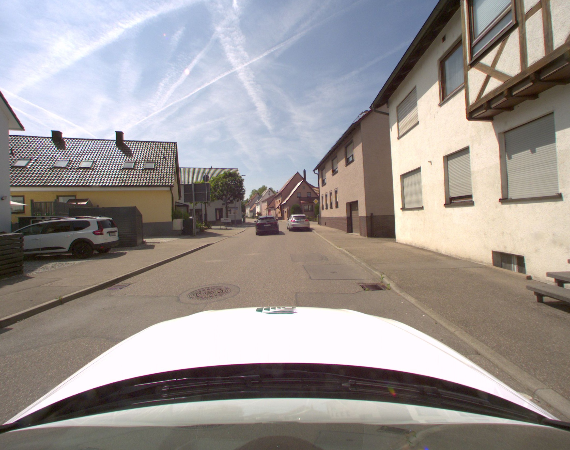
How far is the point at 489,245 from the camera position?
587 cm

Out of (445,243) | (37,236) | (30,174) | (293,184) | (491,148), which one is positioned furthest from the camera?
(293,184)

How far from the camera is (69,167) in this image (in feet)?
56.8

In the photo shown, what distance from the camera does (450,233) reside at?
723cm

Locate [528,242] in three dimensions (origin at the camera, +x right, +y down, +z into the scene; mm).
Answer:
(4540, 316, 4890)

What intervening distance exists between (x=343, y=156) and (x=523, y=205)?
44.3 feet

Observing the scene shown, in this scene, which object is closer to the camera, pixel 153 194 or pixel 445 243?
pixel 445 243

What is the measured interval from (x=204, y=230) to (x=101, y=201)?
8561 mm

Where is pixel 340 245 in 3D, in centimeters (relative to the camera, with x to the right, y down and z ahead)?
(234, 85, 1077)

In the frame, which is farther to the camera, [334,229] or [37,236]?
[334,229]

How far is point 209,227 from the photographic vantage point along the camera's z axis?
2936 centimetres

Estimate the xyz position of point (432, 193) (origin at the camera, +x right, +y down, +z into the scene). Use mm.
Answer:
(4640, -1005, 8050)

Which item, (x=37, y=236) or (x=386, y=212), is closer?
(x=37, y=236)

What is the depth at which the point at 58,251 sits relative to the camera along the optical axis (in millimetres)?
9246

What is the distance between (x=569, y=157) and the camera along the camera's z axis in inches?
159

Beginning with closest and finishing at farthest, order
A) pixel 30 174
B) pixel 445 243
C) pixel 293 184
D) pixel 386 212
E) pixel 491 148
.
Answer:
pixel 491 148, pixel 445 243, pixel 386 212, pixel 30 174, pixel 293 184

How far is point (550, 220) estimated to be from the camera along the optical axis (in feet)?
14.6

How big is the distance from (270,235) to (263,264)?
398 inches

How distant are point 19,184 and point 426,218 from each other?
76.5ft

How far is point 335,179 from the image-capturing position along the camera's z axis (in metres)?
20.3

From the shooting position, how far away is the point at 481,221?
238 inches

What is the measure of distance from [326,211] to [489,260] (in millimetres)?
18456

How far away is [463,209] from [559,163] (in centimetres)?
248
